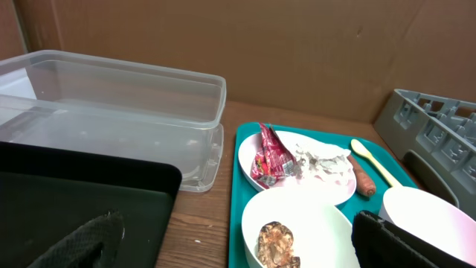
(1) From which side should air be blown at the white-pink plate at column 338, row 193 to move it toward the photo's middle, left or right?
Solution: right
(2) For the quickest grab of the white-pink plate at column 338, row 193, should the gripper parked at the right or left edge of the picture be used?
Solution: right
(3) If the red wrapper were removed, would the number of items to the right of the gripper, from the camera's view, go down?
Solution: yes
